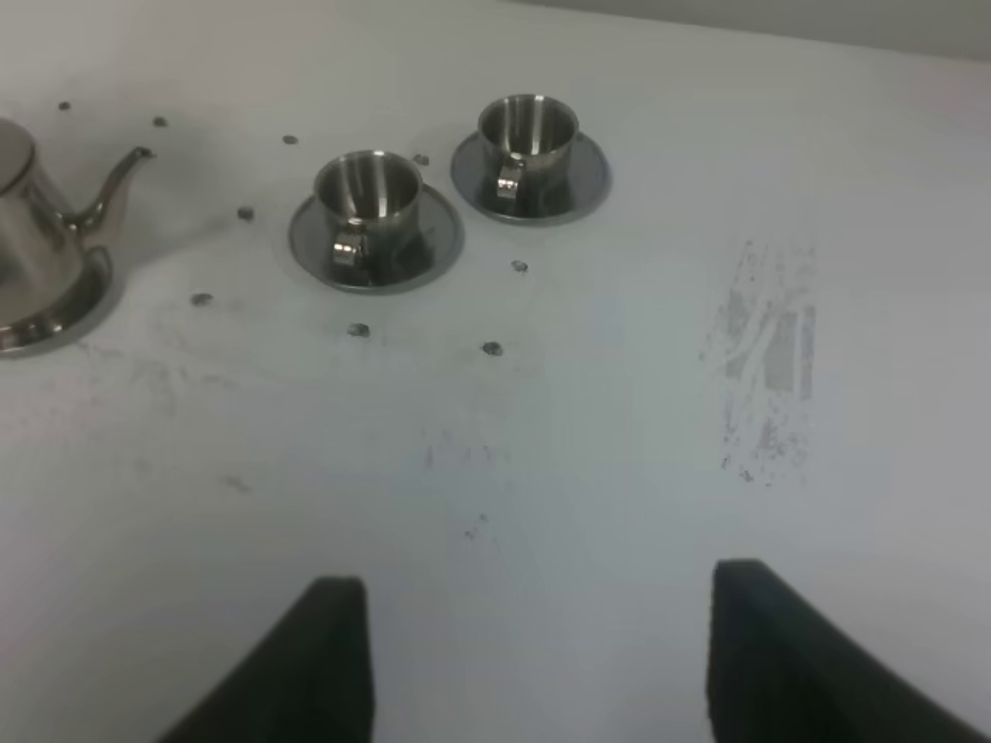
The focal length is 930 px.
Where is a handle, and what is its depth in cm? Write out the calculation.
Pixel: (507, 186)
Edges: (504, 198), (514, 160)
Size in the image = sqrt((514 - 504)^2 + (198 - 160)^2) = 39 px
Real size ≈ 2.2 cm
Depth = focal length * real size / size in the image = 930 * 2.2 / 39 = 52.5 cm
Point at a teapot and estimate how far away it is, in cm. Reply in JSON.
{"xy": [50, 287], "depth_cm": 47.0}
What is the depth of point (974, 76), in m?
0.638
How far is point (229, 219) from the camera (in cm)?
53.8
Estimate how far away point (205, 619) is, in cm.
37.8
